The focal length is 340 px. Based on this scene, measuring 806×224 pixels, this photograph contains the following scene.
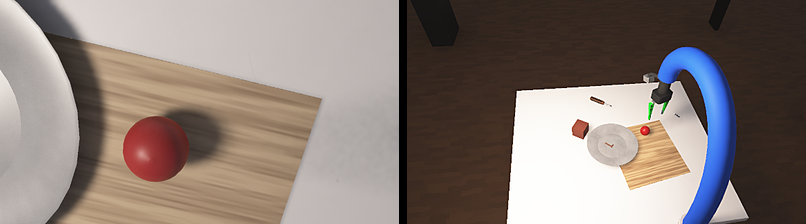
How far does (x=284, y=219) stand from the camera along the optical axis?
0.848ft

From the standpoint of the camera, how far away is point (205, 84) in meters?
0.233

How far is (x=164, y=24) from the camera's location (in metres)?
0.225

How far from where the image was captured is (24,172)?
0.800 feet

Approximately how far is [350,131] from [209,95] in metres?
0.102

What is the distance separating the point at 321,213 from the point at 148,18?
7.42 inches

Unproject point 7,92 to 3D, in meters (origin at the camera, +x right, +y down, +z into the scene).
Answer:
(-0.131, -0.013, 0.234)

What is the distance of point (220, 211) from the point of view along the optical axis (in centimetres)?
25.7

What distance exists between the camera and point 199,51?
22.9cm

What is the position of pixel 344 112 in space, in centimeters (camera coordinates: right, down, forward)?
(10.0, 0.0, 23.7)

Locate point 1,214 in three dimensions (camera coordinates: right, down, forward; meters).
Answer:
(-0.144, 0.075, 0.249)

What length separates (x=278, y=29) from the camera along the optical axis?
0.224 meters

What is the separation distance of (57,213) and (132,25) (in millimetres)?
153

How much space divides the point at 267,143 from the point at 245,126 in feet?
0.066

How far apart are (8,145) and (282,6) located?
8.35 inches

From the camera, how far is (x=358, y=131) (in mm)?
240

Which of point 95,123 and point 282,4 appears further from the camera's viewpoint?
point 95,123

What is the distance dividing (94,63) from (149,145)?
0.073 metres

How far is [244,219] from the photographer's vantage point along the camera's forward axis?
25.8 centimetres
